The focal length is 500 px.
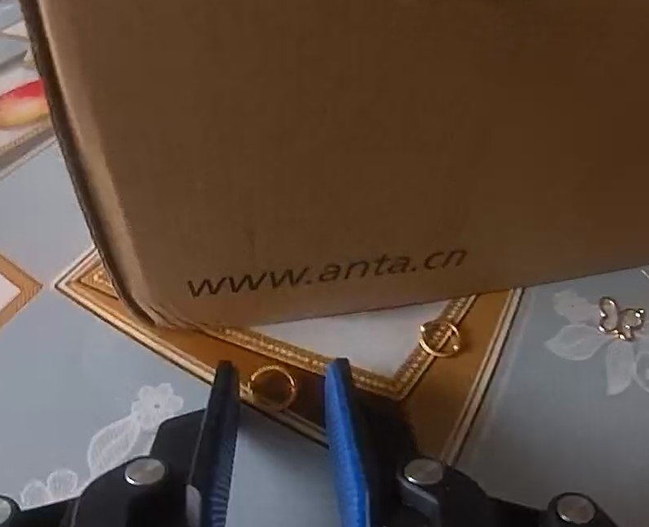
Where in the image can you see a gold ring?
[274, 385]

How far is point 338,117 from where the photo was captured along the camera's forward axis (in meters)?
0.096

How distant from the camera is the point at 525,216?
0.426ft

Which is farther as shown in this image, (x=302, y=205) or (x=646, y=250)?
(x=646, y=250)

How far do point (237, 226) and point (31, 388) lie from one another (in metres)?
0.080

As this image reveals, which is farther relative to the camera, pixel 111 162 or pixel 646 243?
pixel 646 243

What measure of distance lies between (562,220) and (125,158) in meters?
0.118

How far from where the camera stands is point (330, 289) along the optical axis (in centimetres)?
13.8

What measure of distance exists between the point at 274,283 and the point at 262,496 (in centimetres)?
5.5

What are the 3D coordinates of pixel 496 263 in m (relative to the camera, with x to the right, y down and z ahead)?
(0.052, 0.000, 0.145)

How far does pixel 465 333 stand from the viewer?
0.147 m

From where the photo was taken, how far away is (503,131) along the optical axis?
105 mm

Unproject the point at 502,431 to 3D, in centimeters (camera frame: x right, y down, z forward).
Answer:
(4.9, 4.5, 12.5)

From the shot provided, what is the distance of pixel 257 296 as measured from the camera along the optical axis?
13.4cm

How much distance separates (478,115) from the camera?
0.332 feet

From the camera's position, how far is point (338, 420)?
10.1cm

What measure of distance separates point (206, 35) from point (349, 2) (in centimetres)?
2.5

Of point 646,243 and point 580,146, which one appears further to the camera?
point 646,243
